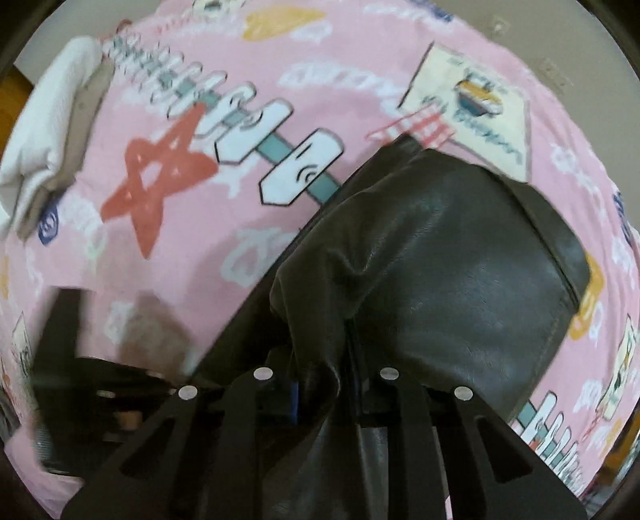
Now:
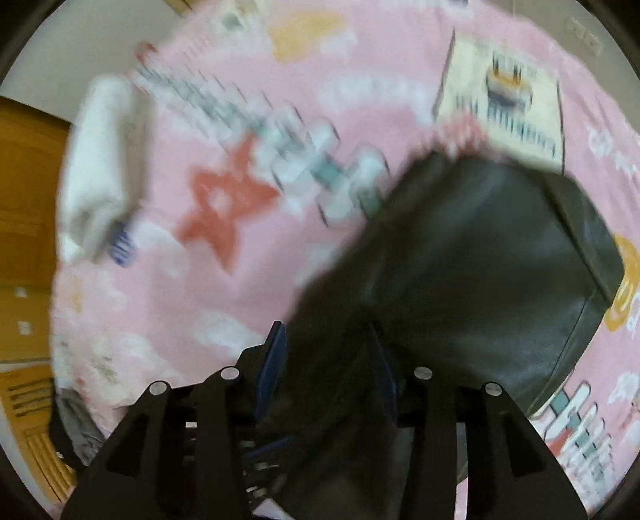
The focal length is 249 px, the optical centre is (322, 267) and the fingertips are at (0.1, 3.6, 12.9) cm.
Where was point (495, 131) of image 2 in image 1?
[460, 133]
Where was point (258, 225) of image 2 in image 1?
[188, 202]
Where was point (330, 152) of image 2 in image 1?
[282, 131]
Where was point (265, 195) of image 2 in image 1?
[201, 170]
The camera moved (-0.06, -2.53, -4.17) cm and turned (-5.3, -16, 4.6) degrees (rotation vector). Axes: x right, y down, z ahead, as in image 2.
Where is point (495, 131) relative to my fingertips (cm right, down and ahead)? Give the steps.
Same point in image 1: (460, 133)
Lens distortion: large, but it has little effect on this depth
Without the rotation = (460, 133) rotated by (5.3, 16, -4.6) degrees = (569, 46)
Disparity in y = 46 - 131 = -85 px
Pixels from centre = 46 - 267 = -221 px
Depth = (focal length * move down - pixels from centre * move ahead) / disparity = (249 * (-2.53) - (-221) * (-4.17)) / (-85) = (-629.97 - 921.57) / (-85) = -1551.54 / (-85) = 18.3 cm
Right of the camera: about 18.1 cm
Down from the camera: about -14.3 cm
Offset = (right, down, depth) - fingertips = (18.1, -14.3, 18.3) - (0.1, 3.6, 12.9) = (18.0, -17.9, 5.4) cm
If I closed now, would that point be between the fingertips? no
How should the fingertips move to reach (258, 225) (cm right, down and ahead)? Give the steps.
Same point in image 1: (188, 202)
Lens distortion: too large to triangulate
Depth by eye: about 25.5 cm
Right of the camera: about -6.8 cm
Down from the camera: about -4.5 cm
Offset = (right, down, depth) - fingertips = (-6.8, -4.5, 25.5) - (0.1, 3.6, 12.9) = (-6.9, -8.1, 12.6) cm
If I closed now, would that point be between the fingertips? no
